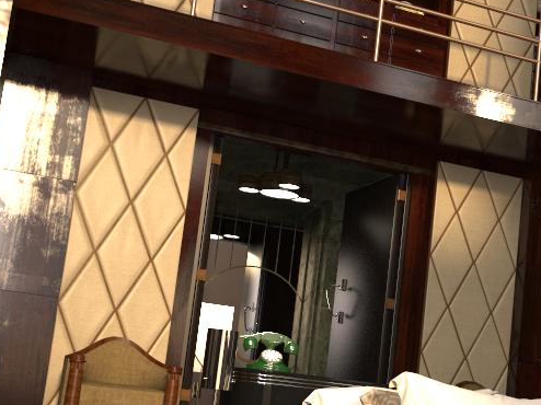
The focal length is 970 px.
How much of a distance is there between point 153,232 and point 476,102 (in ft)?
6.16

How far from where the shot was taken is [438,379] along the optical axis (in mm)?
5662

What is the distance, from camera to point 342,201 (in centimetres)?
741

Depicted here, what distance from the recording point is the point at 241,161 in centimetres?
719

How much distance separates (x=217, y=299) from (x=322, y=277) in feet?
2.65

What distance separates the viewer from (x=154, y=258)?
531 centimetres

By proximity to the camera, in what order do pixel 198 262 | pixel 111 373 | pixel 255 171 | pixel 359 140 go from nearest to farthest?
pixel 111 373 < pixel 198 262 < pixel 359 140 < pixel 255 171

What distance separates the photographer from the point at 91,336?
514cm

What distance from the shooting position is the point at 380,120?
549cm

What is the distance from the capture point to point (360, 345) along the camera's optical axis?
604cm

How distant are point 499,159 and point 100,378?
8.93 ft

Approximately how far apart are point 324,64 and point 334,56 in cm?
7

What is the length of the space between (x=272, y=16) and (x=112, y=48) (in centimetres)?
123

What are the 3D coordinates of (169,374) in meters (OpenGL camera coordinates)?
(-0.49, -0.84, -4.73)

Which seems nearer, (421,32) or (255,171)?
(421,32)

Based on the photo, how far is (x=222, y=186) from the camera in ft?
23.9

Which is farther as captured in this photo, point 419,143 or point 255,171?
point 255,171

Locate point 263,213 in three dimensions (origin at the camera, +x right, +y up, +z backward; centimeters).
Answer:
(-5, -9, -755)

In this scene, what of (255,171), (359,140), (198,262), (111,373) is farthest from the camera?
(255,171)

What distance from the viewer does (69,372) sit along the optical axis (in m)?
4.61

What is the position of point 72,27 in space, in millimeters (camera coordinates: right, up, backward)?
(-920, 814, -4730)

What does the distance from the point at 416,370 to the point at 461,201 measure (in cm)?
107

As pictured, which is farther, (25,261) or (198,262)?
(198,262)
